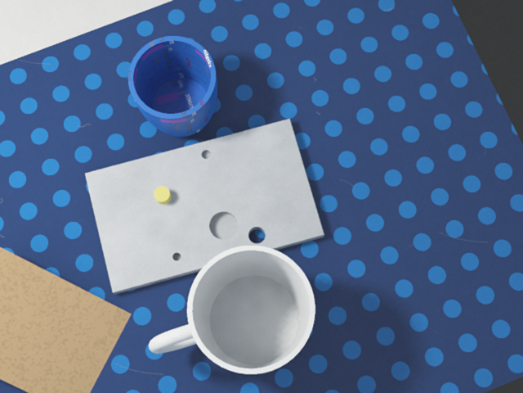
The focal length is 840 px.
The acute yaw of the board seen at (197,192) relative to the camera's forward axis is 78°.
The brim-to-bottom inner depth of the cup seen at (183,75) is 6 centimetres.
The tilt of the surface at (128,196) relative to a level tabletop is 0°.
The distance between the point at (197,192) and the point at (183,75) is 10 centimetres.
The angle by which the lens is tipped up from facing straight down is 13°.
